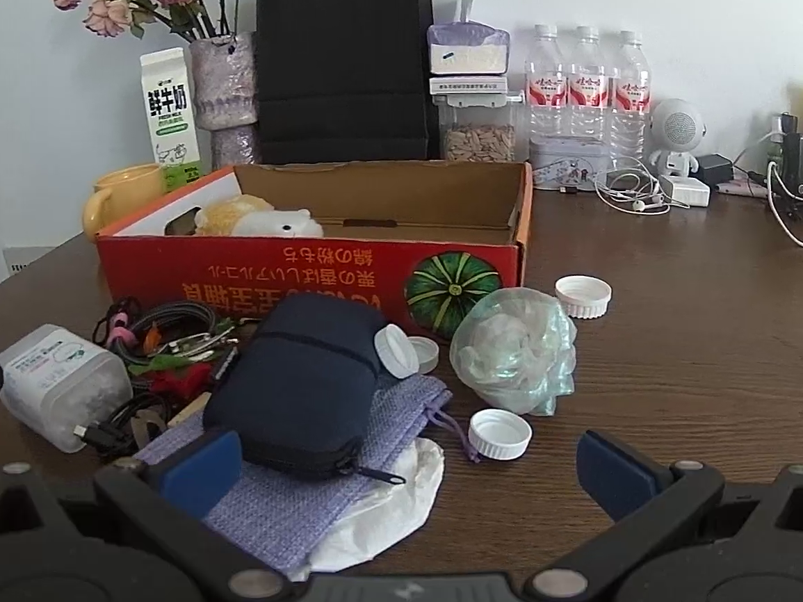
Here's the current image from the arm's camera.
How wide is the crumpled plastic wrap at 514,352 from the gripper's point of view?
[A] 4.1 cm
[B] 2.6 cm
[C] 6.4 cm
C
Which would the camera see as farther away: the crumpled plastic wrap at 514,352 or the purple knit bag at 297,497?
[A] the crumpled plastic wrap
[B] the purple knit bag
A
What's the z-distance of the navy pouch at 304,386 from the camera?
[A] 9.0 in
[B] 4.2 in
A
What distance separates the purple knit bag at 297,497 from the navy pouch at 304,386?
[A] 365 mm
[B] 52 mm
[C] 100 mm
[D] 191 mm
B
